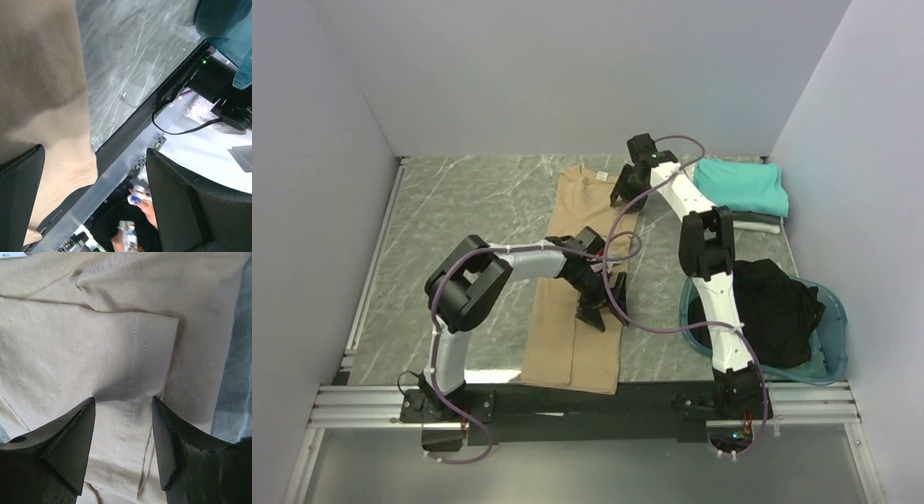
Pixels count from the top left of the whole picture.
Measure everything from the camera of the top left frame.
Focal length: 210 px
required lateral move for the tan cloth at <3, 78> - left
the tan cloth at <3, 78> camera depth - 9.1 cm
